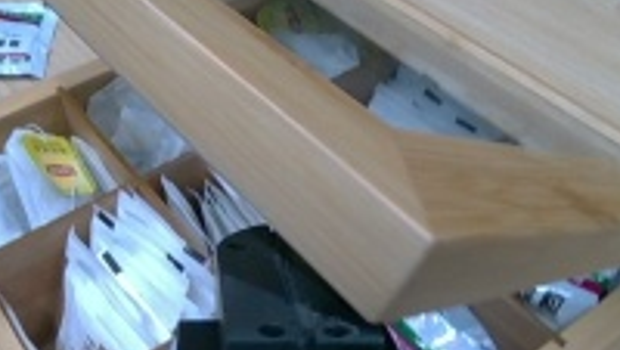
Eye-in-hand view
The partitioned wooden tea box at (367, 187) sits 7.9cm from the camera.
The camera is separated from point (599, 69) by 43.7cm.
The distance from the camera to point (41, 140) is 27.4cm.
Depth-wise, of point (568, 54) and point (292, 178), the nearer is point (292, 178).
Point (82, 329) has a depth from the camera of 22.0cm.
